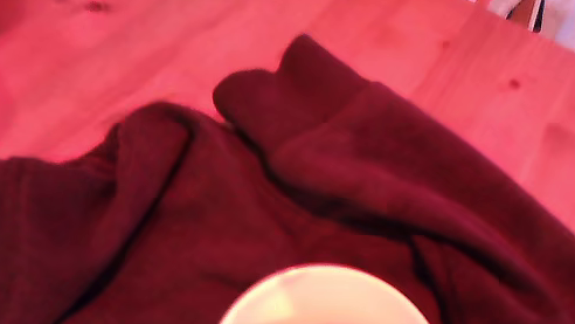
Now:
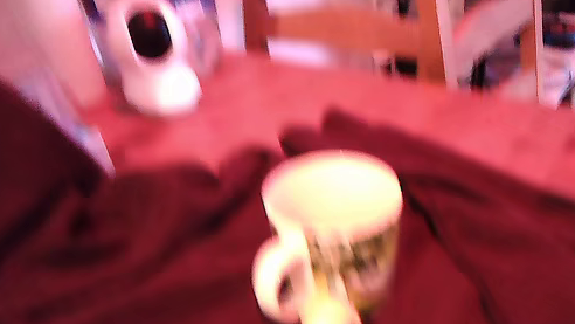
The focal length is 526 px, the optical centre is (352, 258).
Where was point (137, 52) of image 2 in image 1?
out of view
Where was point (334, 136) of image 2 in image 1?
[303, 101]
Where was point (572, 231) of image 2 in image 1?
out of view
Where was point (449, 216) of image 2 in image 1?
[471, 310]
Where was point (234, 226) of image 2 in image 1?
[133, 283]
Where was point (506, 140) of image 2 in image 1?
[537, 129]
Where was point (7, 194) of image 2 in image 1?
out of view
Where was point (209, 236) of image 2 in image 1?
[90, 309]
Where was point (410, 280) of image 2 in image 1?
out of view
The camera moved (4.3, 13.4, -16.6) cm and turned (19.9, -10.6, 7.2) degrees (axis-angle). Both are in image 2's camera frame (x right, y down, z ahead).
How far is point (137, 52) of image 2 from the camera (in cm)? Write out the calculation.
Same point in image 1: out of view, so can't triangulate
Depth by eye ≈ 56.0 cm
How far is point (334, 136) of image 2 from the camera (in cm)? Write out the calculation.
Same point in image 1: (303, 101)
Lens distortion: small
With the camera's turn undone = (303, 101) rotated by (-19.9, 10.6, -7.2) degrees = (394, 289)
Shift in y = 289 - 136 = 153 px
Pixels from centre = 289 - 258 = 31 px
Depth = (focal length · move down - pixels from centre · move ahead) / shift = (526 · 13.4 - 31 · (-16.6)) / 153 = (7048.4 - (-514.6)) / 153 = 7563 / 153 = 49.4 cm
